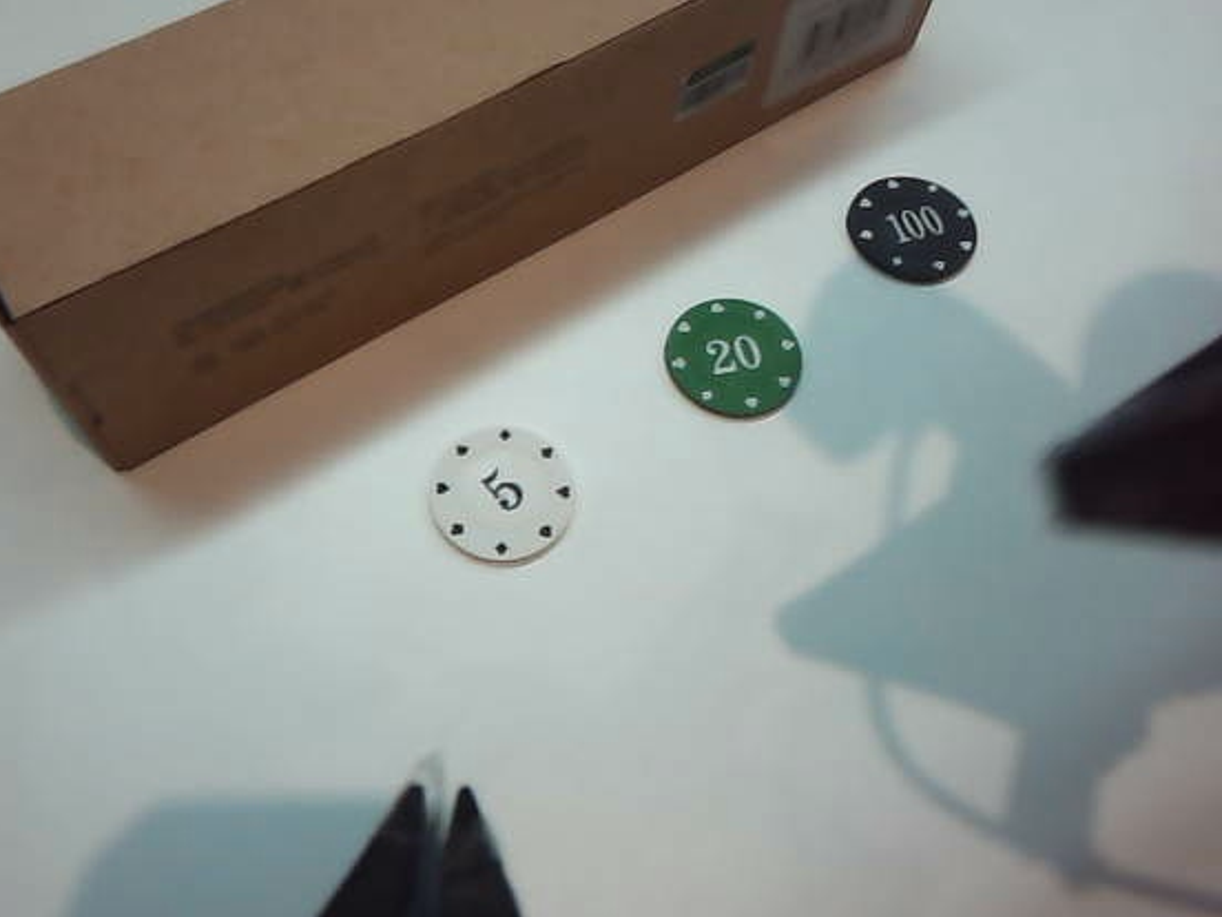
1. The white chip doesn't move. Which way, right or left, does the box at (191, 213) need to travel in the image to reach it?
Right
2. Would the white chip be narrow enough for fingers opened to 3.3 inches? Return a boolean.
True
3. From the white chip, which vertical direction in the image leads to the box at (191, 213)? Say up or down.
Up
